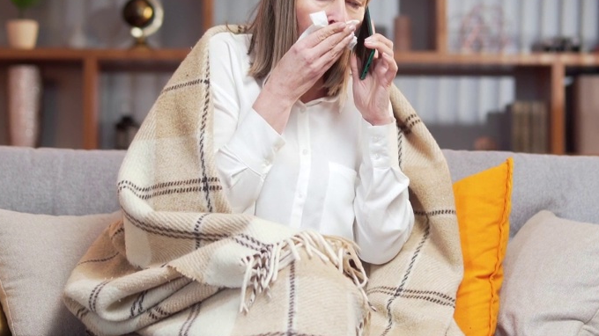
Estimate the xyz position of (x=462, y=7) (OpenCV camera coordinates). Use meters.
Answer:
(0.70, -0.69, 4.36)

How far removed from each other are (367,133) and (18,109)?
2554mm

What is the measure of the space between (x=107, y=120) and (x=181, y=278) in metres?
2.71

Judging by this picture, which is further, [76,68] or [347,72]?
[76,68]

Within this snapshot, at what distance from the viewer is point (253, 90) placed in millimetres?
1943

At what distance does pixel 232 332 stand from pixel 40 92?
2790mm

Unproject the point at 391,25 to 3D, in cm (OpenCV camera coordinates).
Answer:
(39, -60, 428)

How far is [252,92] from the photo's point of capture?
194 cm

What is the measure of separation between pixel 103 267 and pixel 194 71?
1.31 ft

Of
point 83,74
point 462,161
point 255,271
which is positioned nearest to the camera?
point 255,271

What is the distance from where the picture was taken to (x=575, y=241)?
1.98m

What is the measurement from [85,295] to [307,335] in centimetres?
45

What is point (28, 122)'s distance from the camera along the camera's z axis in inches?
163

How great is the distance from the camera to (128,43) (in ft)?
14.2

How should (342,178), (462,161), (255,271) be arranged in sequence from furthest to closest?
1. (462,161)
2. (342,178)
3. (255,271)

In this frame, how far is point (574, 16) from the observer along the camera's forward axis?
4.36 metres

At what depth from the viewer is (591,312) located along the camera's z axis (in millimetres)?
1901

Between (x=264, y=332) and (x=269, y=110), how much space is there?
42 centimetres

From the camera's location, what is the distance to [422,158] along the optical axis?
6.63ft

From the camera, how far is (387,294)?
6.34ft

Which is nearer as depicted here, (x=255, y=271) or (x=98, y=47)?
(x=255, y=271)

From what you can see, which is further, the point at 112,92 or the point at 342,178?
the point at 112,92

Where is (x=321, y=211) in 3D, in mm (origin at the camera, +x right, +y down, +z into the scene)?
(42, 81, 1897)
